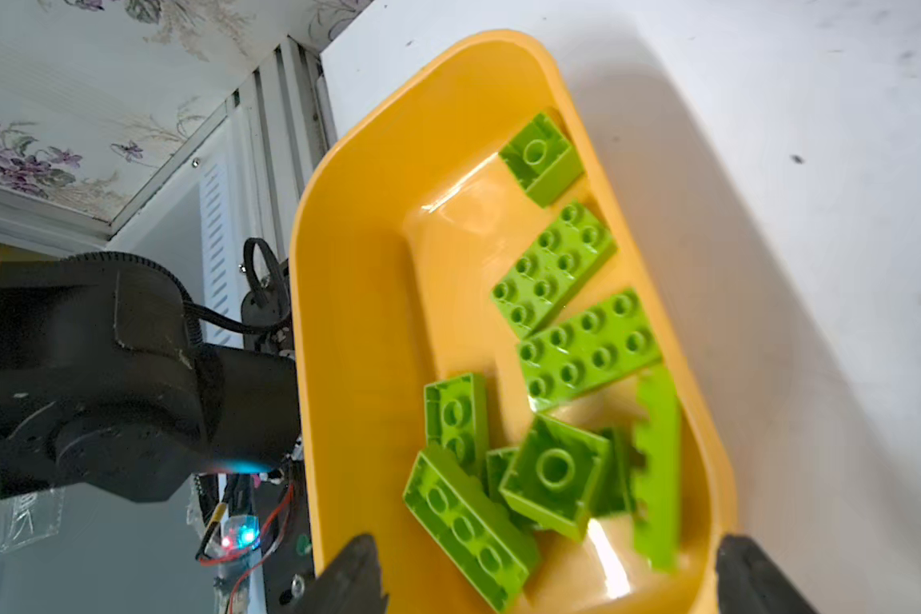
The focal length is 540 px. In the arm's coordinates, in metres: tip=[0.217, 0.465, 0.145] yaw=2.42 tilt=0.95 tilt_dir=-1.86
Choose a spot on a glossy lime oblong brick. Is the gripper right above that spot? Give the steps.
Glossy lime oblong brick: at (578, 355)
Going straight down, the gripper lands at: (711, 514)
Gap right in the picture ≈ -0.048 m
Gap up in the picture ≈ 0.059 m
Picture right, in the arm's axes = (cos(yaw), sin(yaw)) = (cos(2.42), sin(2.42)) = (-0.751, 0.661)
Picture up, in the arm's axes = (-sin(yaw), cos(yaw)) = (-0.661, -0.751)
Move = gap right × picture right + gap up × picture up = -0.048 × (-0.751, 0.661) + 0.059 × (-0.661, -0.751) = (-0.003, -0.076) m
Goal = tip + move = (0.217, 0.465) + (-0.003, -0.076) = (0.214, 0.389) m
Distance to move = √((-0.003)² + (-0.076)²) = 0.076 m
Lined up (within 0.02 m)? 0.076 ≥ 0.02, so no
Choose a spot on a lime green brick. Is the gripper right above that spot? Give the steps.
Lime green brick: at (466, 522)
Going straight down, the gripper lands at: (711, 514)
Gap right in the picture ≈ -0.093 m
Gap up in the picture ≈ -0.003 m
Picture right, in the arm's axes = (cos(yaw), sin(yaw)) = (cos(2.42), sin(2.42)) = (-0.751, 0.661)
Picture up, in the arm's axes = (-sin(yaw), cos(yaw)) = (-0.661, -0.751)
Move = gap right × picture right + gap up × picture up = -0.093 × (-0.751, 0.661) + (-0.003) × (-0.661, -0.751) = (0.072, -0.059) m
Goal = tip + move = (0.217, 0.465) + (0.072, -0.059) = (0.289, 0.406) m
Distance to move = √(0.072² + (-0.059)²) = 0.093 m
Lined up (within 0.02 m)? 0.093 ≥ 0.02, so no
